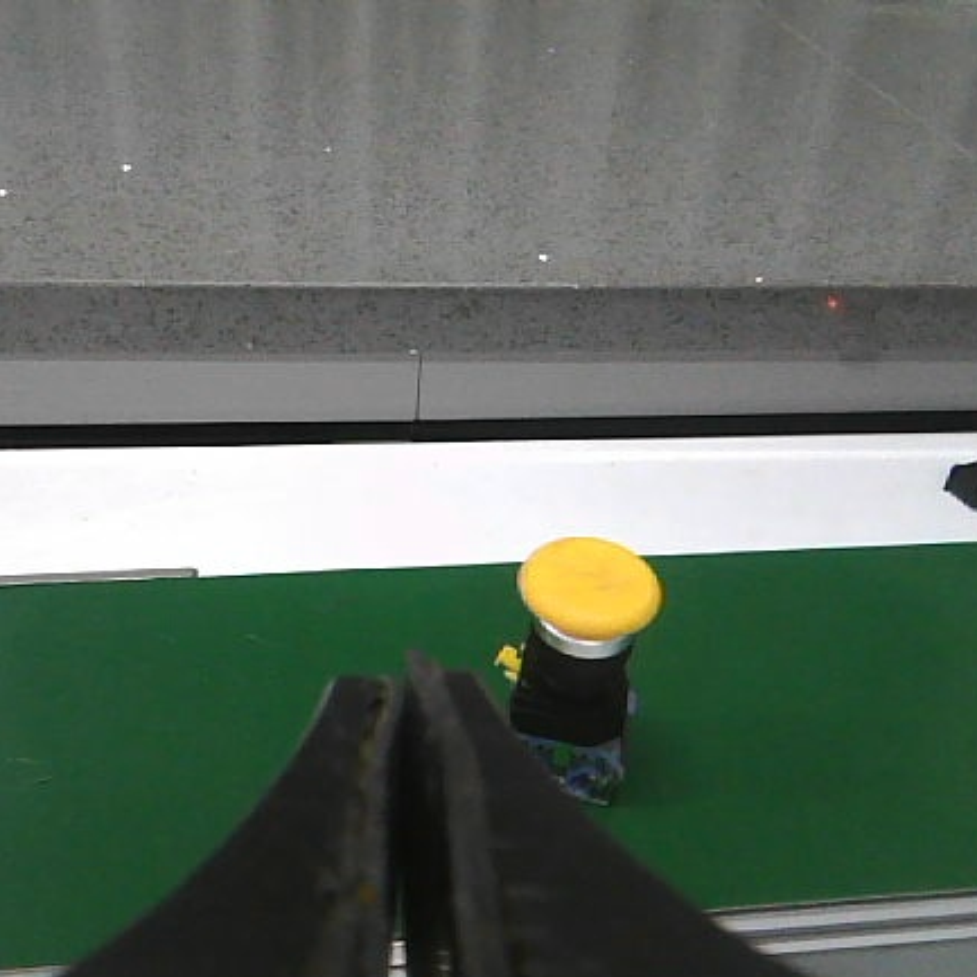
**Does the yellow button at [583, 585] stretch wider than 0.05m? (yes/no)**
no

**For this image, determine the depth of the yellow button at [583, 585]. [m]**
0.299m

